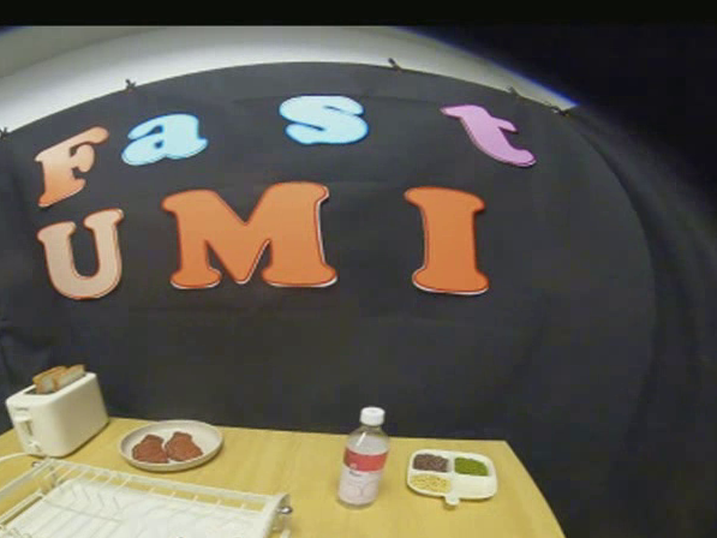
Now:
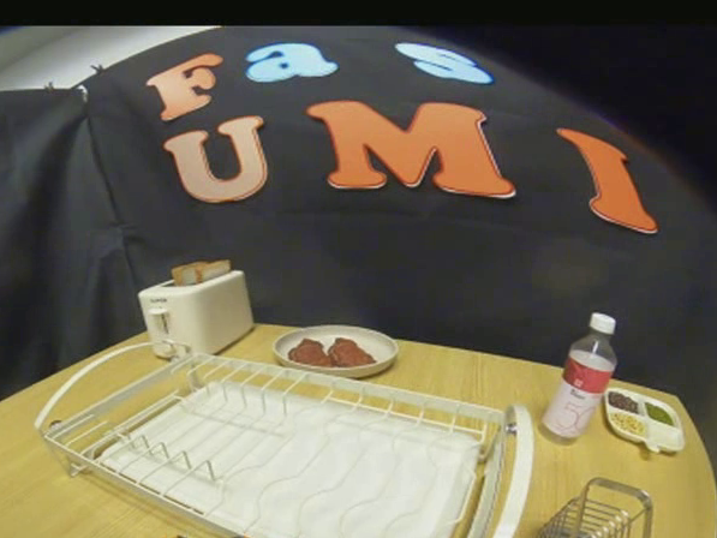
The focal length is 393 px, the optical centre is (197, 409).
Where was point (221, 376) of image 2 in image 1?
[75, 475]
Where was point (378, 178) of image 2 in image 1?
[214, 276]
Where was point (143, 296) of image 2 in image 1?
[9, 403]
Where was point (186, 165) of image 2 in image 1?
[54, 258]
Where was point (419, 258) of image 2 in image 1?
[248, 351]
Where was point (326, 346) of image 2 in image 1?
[164, 441]
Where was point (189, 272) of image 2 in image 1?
[47, 379]
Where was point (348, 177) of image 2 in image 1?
[188, 276]
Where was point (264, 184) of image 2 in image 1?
[118, 283]
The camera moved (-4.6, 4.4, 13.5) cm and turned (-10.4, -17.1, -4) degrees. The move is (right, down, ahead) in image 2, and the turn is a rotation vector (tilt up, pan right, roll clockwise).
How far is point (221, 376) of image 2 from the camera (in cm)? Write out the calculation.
Same point in image 1: (75, 475)
Lens distortion: too large to triangulate
Depth ≈ 60.6 cm
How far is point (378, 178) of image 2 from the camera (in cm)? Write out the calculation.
Same point in image 1: (214, 276)
Lens distortion: too large to triangulate
Depth ≈ 53.1 cm
